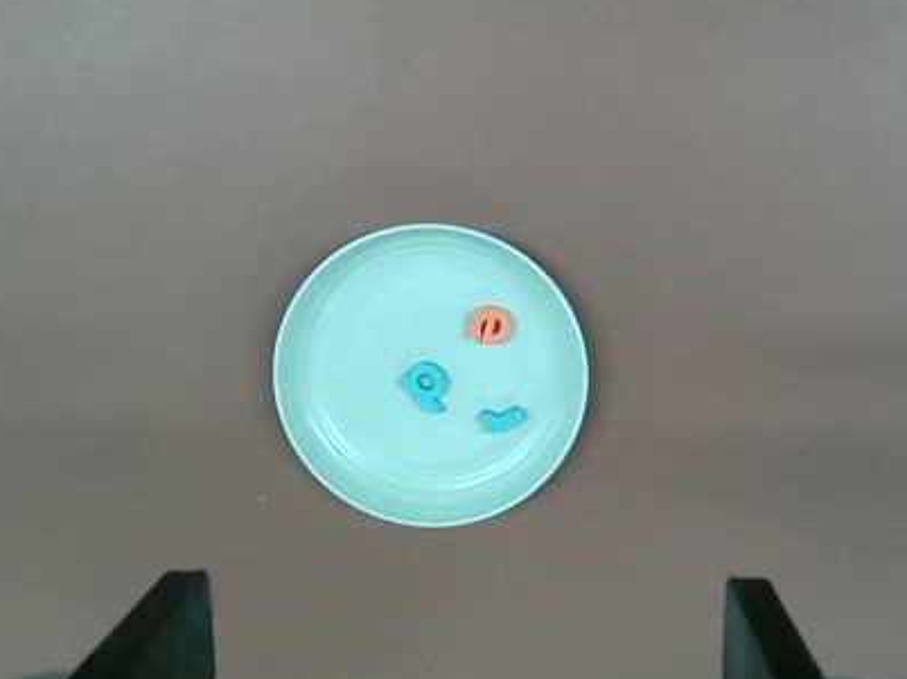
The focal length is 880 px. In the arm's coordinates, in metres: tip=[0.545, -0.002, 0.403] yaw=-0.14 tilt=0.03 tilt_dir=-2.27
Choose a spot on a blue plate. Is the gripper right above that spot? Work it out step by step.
Blue plate: pixel (429, 422)
Spot straight below the gripper: (520, 285)
Error right in the image ≈ -0.061 m
Error up in the image ≈ -0.092 m
Image right, in the arm's axes = (cos(yaw), sin(yaw)) = (cos(-0.14), sin(-0.14)) = (0.990, -0.140)
Image up, in the arm's axes = (-sin(yaw), cos(yaw)) = (0.140, 0.990)
Move = error right × image right + error up × image up = -0.061 × (0.990, -0.140) + (-0.092) × (0.140, 0.990) = (-0.073, -0.083) m
Target = tip + move = (0.545, -0.002) + (-0.073, -0.083) = (0.472, -0.085) m
Length of the move = √((-0.073)² + (-0.083)²) = 0.111 m
Lined up (within 0.02 m)? 0.111 ≥ 0.02, so no
